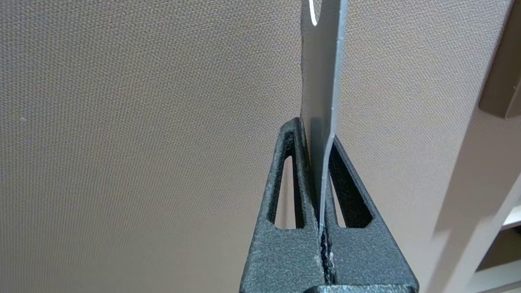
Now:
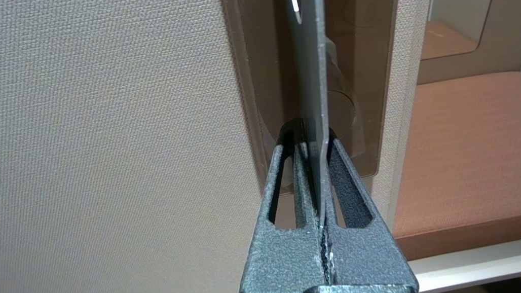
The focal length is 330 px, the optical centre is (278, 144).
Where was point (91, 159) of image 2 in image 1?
[362, 86]
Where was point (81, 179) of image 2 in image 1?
[344, 107]
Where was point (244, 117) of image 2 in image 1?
[495, 41]
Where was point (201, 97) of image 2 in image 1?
[474, 21]
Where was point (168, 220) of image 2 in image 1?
[388, 148]
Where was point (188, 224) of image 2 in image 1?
[401, 152]
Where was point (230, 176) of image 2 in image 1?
[456, 101]
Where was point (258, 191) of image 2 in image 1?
[468, 116]
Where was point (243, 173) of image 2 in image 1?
[467, 97]
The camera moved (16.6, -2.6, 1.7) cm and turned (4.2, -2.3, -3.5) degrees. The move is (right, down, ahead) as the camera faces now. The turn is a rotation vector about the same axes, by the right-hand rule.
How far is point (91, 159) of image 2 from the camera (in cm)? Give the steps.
Same point in image 1: (362, 86)
Lens distortion: small
Without the rotation = (362, 86) rotated by (-4.2, 2.3, 3.5) degrees = (378, 116)
Shift in x = 378 − 91 = 287 px
Pixels from centre = 378 − 278 = 100 px
Depth = (focal length × move right − pixels from centre × move ahead) ÷ shift = (330 × 16.6 − 100 × 1.7) ÷ 287 = (5478 − 170) ÷ 287 = 5308 ÷ 287 = 18.5 cm
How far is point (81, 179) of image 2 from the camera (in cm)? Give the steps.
Same point in image 1: (344, 107)
Lens distortion: small
Without the rotation = (344, 107) rotated by (-4.2, 2.3, 3.5) degrees = (359, 136)
Shift in x = 359 − 81 = 278 px
Pixels from centre = 359 − 278 = 81 px
Depth = (focal length × move right − pixels from centre × move ahead) ÷ shift = (330 × 16.6 − 81 × 1.7) ÷ 278 = (5478 − 137.7) ÷ 278 = 5340.3 ÷ 278 = 19.2 cm
